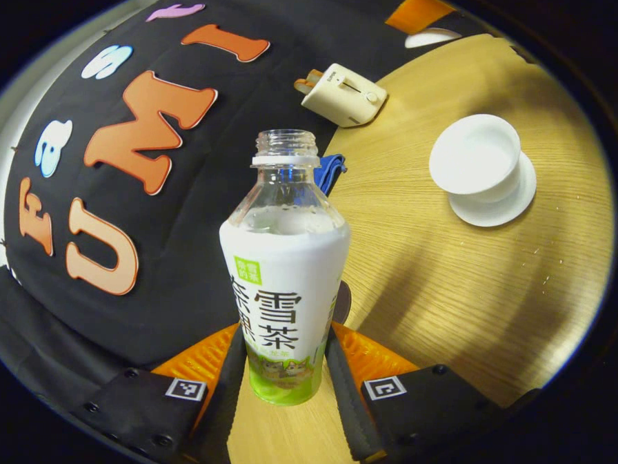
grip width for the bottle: 5.0 centimetres.
